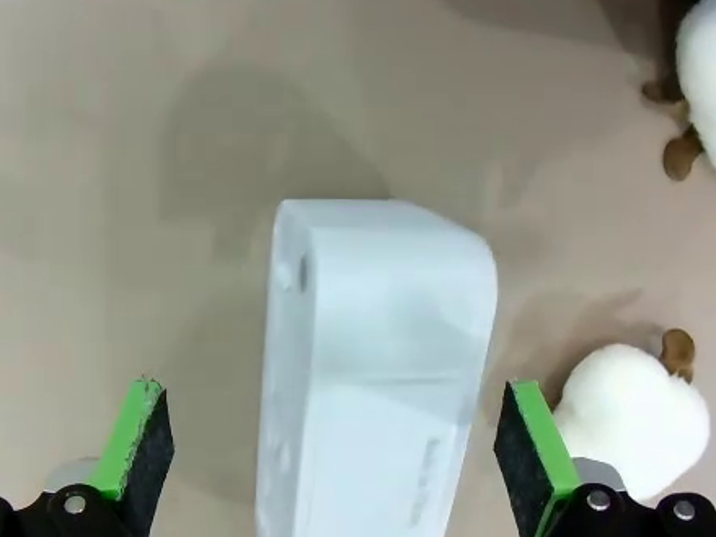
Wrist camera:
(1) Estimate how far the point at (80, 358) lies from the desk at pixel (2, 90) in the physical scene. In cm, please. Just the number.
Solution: 9.4
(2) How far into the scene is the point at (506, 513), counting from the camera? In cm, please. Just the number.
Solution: 26.7
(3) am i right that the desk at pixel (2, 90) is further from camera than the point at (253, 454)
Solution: Nope.
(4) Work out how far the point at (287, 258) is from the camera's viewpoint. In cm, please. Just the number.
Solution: 16.9
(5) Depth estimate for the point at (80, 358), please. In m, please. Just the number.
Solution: 0.188
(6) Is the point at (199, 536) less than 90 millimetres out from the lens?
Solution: Nope.
